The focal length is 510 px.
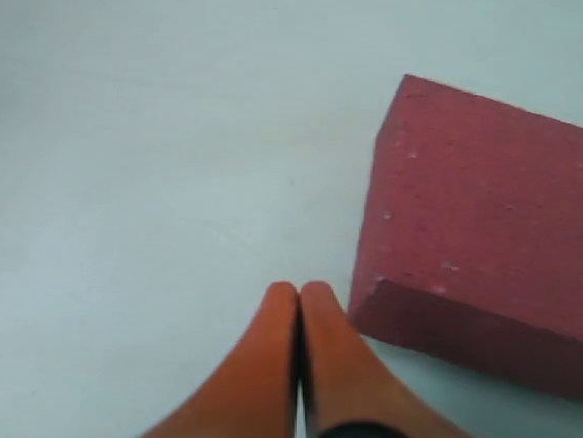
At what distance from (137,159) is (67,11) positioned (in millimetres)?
94

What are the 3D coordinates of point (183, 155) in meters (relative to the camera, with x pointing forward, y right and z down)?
(0.263, -0.056, -0.033)

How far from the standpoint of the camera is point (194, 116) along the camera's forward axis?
270 mm

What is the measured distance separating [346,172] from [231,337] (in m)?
0.105

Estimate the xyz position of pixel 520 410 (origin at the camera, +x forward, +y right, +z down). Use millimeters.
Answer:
(258, 112, 93)

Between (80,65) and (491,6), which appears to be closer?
(80,65)

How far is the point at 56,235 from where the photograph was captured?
9.49 inches

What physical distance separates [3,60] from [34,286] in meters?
0.119

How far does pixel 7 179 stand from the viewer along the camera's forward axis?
0.244 meters

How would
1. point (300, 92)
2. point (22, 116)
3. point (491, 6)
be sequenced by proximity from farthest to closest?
point (491, 6) → point (300, 92) → point (22, 116)

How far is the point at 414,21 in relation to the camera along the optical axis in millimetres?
314

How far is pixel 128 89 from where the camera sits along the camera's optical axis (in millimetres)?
267

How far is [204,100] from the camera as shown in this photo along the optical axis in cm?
27.4

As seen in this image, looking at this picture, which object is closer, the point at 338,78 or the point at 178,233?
the point at 178,233

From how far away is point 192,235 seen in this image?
252 mm

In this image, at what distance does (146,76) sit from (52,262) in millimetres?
107

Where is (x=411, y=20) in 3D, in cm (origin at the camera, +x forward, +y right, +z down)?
(31.4, 7.5, -12.4)

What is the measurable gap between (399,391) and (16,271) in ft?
0.692

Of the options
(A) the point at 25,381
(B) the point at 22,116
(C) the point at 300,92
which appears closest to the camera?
(A) the point at 25,381

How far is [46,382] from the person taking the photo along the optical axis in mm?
224

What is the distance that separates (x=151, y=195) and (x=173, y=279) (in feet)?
0.143

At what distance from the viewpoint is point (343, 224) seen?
0.268 meters

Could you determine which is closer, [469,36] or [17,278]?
[17,278]
